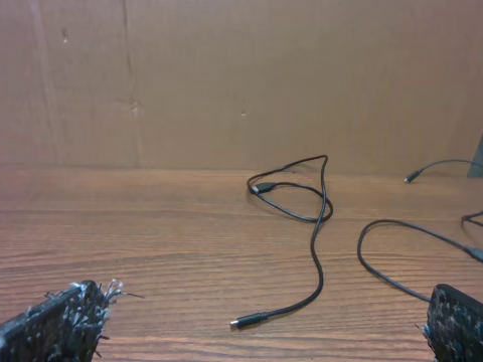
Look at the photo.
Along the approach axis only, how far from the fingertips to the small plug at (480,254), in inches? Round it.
11

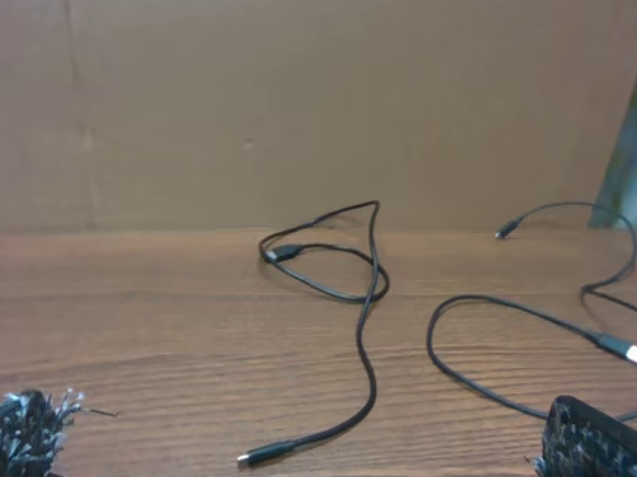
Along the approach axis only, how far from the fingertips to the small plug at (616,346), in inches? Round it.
11

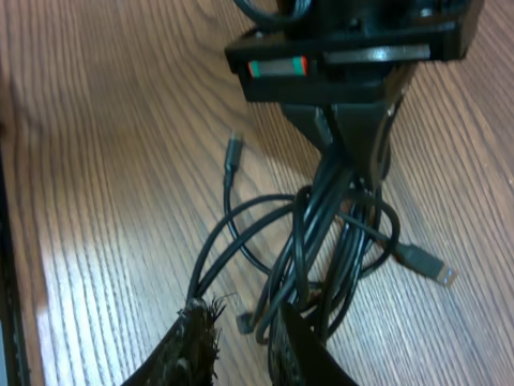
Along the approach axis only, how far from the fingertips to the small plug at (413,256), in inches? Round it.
5

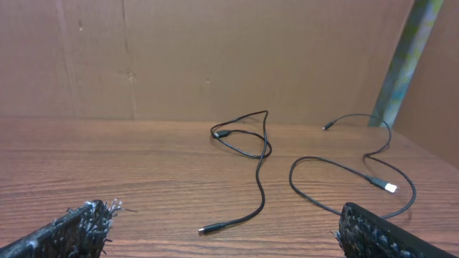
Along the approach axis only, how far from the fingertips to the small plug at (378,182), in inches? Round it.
11

